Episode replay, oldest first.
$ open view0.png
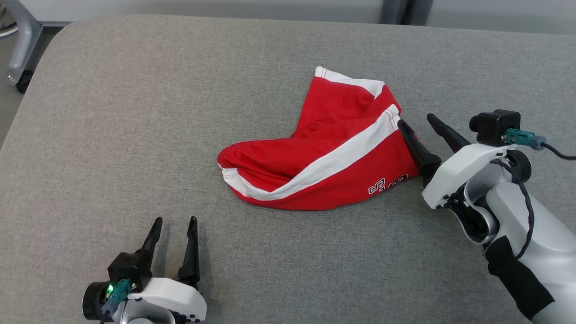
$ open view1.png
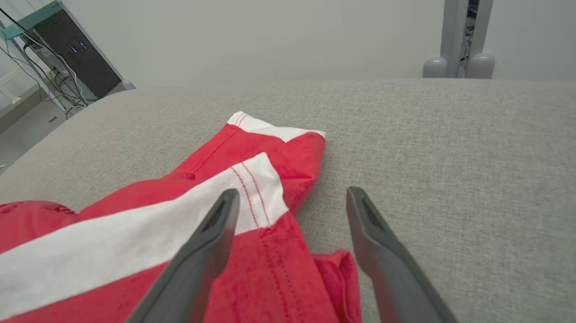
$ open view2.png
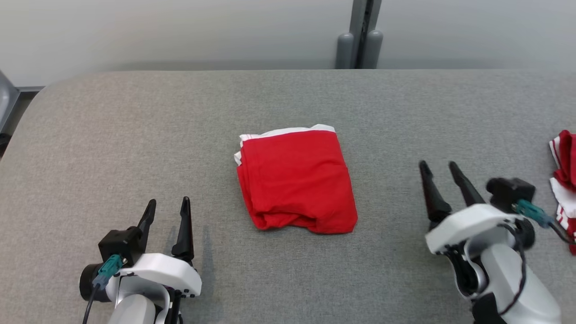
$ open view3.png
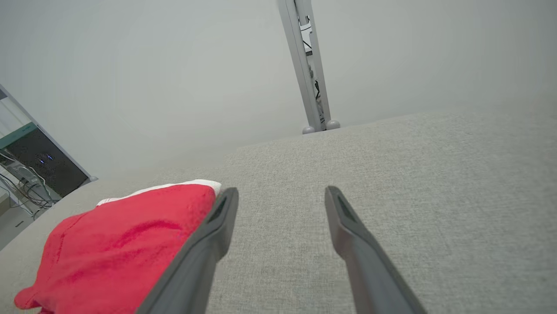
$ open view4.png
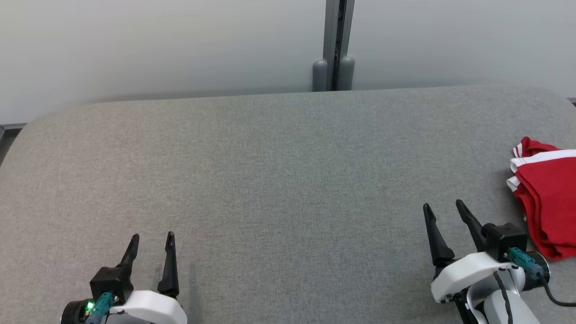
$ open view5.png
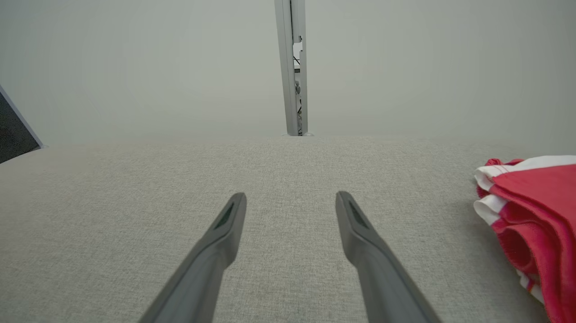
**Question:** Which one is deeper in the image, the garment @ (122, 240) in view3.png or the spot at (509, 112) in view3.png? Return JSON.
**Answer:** {"estimate": "spot at (509, 112) in view3.png"}

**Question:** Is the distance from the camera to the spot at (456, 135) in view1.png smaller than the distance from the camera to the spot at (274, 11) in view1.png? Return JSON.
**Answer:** {"estimate": true}

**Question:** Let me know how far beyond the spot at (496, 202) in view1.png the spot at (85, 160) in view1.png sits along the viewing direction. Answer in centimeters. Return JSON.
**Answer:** {"estimate_cm": 17.2}

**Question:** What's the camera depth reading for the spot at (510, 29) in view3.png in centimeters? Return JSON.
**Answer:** {"estimate_cm": 38.8}

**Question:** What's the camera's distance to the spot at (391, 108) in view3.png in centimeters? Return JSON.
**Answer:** {"estimate_cm": 53.9}

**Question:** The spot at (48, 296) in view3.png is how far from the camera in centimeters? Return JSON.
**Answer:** {"estimate_cm": 15.2}

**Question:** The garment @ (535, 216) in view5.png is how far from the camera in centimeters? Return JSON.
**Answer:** {"estimate_cm": 13.6}

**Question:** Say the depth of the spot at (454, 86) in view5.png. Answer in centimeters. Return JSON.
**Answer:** {"estimate_cm": 52.9}

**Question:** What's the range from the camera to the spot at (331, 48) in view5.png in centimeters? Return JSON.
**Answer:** {"estimate_cm": 53.3}

